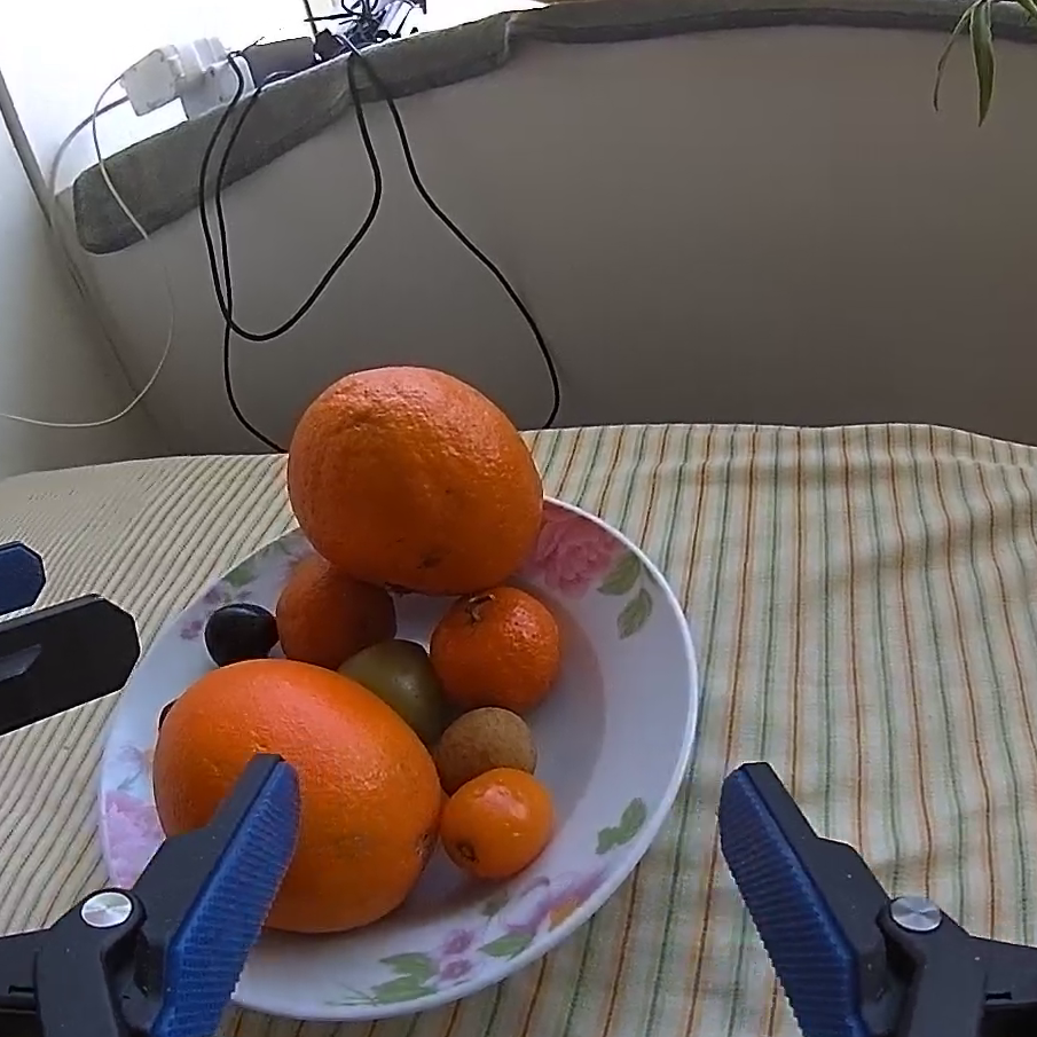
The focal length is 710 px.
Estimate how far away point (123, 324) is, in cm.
55.8
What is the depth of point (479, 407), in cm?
17.9
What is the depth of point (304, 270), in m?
0.480
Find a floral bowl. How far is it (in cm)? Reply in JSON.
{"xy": [617, 723], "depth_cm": 17.7}
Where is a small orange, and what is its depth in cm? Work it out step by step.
Position in the image: (496, 822)
Opposite edges: (456, 864), (539, 781)
Apparent span = √((539 − 456)² + (864 − 781)²) = 117 px
True span ≈ 2.7 cm
Distance = focal length × true span ÷ apparent span = 710 × 2.7 ÷ 117 = 16.4 cm
